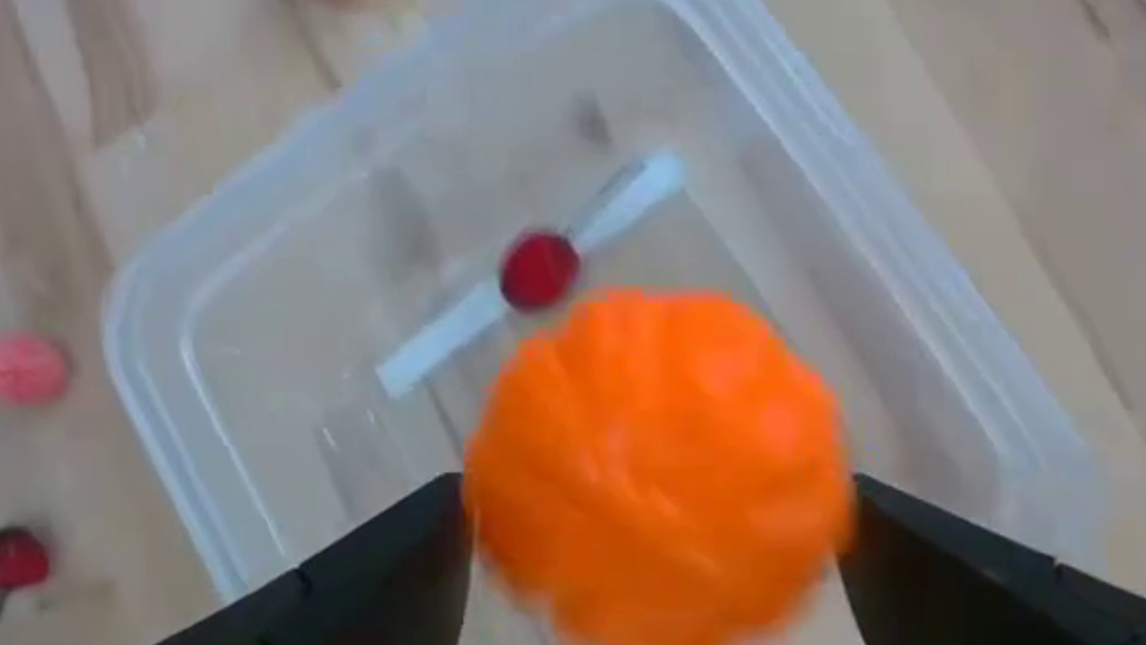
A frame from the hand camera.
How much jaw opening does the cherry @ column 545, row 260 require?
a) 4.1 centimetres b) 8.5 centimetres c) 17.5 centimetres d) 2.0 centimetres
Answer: d)
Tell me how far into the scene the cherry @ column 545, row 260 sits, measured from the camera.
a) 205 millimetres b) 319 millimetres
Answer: a)
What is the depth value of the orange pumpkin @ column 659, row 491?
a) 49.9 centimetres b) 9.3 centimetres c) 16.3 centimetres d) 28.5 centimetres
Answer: b)
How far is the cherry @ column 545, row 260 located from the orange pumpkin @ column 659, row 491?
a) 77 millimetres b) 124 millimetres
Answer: b)
